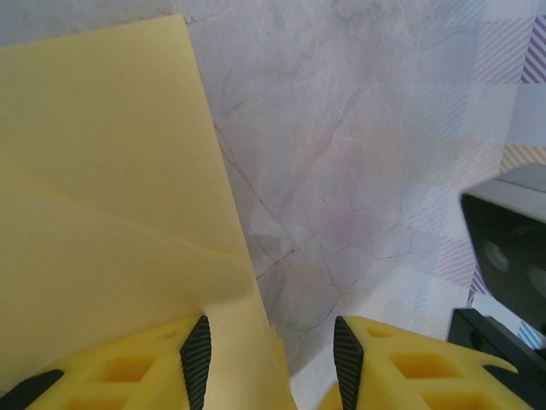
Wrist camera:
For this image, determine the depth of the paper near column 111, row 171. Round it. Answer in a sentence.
In this image, the depth of the paper near column 111, row 171 is roughly 0.07 m.

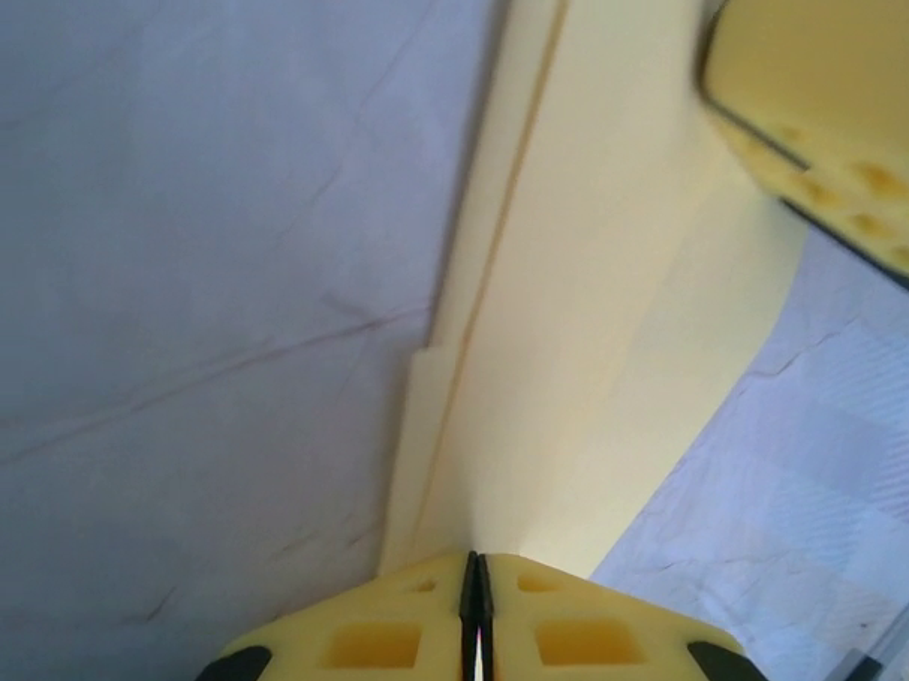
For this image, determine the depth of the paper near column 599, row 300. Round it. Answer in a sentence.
In this image, the depth of the paper near column 599, row 300 is roughly 0.09 m.

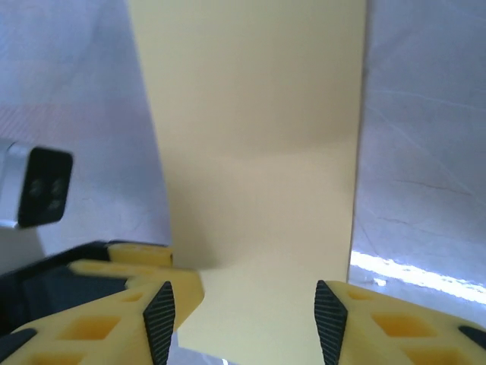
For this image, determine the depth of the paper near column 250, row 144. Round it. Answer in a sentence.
In this image, the depth of the paper near column 250, row 144 is roughly 0.16 m.

